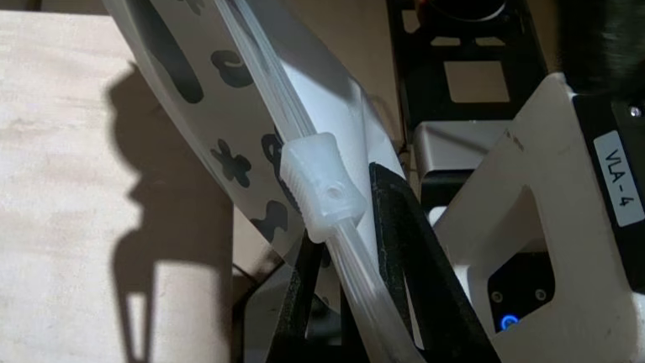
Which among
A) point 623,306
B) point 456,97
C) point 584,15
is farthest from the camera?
point 456,97

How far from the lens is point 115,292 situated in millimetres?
264

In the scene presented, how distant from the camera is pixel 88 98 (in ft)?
1.024

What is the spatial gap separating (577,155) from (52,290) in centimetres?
25.0

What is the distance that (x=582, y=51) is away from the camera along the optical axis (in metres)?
0.070

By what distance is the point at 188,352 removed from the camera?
0.259 metres

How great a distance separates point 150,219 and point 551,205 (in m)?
0.200

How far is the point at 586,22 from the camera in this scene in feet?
0.224

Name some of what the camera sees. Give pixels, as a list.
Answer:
- white slider [320, 179]

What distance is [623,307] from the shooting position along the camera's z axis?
0.682ft

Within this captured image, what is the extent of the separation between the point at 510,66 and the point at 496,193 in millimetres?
272

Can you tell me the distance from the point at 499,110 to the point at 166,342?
0.390 meters

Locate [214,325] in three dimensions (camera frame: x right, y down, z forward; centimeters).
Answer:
(-5.4, 7.2, 26.9)

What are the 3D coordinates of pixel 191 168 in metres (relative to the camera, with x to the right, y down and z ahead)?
(-0.072, -0.007, 0.302)

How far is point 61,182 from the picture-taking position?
0.286 m

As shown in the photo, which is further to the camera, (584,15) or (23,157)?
(23,157)

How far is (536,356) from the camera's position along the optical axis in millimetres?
277

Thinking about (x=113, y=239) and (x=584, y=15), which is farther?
(x=113, y=239)
